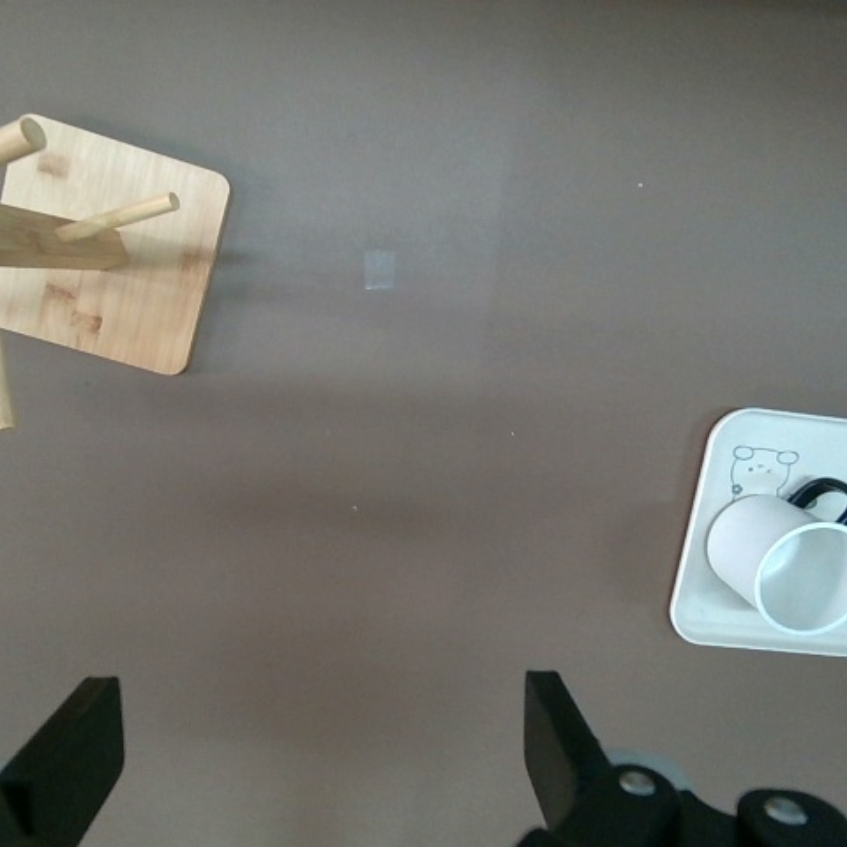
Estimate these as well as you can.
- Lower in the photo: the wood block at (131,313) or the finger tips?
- In the photo, the finger tips appear lower than the wood block at (131,313).
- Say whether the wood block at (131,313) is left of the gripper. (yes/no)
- Yes.
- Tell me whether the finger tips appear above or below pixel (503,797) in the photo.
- In the photo, the finger tips are above pixel (503,797).
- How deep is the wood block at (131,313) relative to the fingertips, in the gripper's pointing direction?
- Around 0.382m forward.
